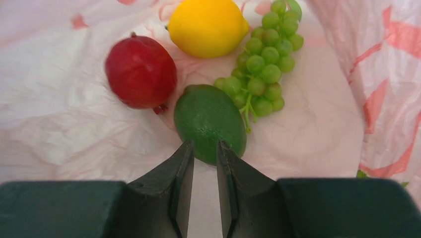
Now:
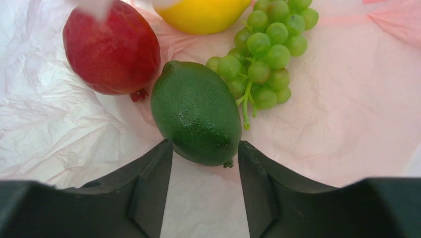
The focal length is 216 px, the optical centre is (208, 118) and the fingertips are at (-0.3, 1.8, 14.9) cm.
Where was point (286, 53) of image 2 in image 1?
[277, 71]
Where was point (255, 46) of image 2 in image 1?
[252, 66]
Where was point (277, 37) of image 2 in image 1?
[270, 58]
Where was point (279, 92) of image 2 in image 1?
[274, 102]
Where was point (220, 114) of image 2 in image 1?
[227, 123]
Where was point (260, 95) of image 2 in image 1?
[259, 105]
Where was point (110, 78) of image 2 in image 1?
[140, 95]
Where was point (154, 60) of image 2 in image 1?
[173, 80]
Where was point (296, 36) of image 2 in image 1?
[285, 57]
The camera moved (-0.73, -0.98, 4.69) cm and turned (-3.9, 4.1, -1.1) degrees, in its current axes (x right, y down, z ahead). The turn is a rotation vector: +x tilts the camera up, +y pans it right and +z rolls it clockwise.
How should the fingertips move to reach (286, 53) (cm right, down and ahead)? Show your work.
In image 1: (277, 71)
Lens distortion: small
Without the rotation = (277, 71) rotated by (3.9, -4.1, 1.1) degrees = (262, 58)
Disparity in x = 262 - 286 = -24 px
Pixels from centre = 262 - 208 = 54 px
Depth = (focal length × move right - pixels from centre × move ahead) / disparity = (216 × (-0.73) - 54 × 4.69) / (-24) = (-157.68 - 253.26) / (-24) = -410.94 / (-24) = 17.1 cm
Right of the camera = (x - centre x) × depth / focal length = (286 - 208) × 17.1 / 216 = 6.2 cm
Down from the camera = (y - centre y) × depth / focal length = (53 - 118) × 17.1 / 216 = -5.1 cm
From the fingertips = (right, down, depth) - fingertips = (6.2, -5.1, 17.1) - (-0.3, 1.8, 14.9) = (6.5, -6.9, 2.2) cm
Between the fingers? no
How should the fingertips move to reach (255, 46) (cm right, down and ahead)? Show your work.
In image 1: (252, 66)
Lens distortion: small
Without the rotation = (252, 66) rotated by (3.9, -4.1, 1.1) degrees = (238, 52)
Disparity in x = 238 - 255 = -17 px
Pixels from centre = 238 - 208 = 30 px
Depth = (focal length × move right - pixels from centre × move ahead) / disparity = (216 × (-0.73) - 30 × 4.69) / (-17) = (-157.68 - 140.7) / (-17) = -298.38 / (-17) = 17.6 cm
Right of the camera = (x - centre x) × depth / focal length = (255 - 208) × 17.6 / 216 = 3.8 cm
Down from the camera = (y - centre y) × depth / focal length = (46 - 118) × 17.6 / 216 = -5.9 cm
From the fingertips = (right, down, depth) - fingertips = (3.8, -5.9, 17.6) - (-0.3, 1.8, 14.9) = (4.1, -7.7, 2.7) cm
Between the fingers? no
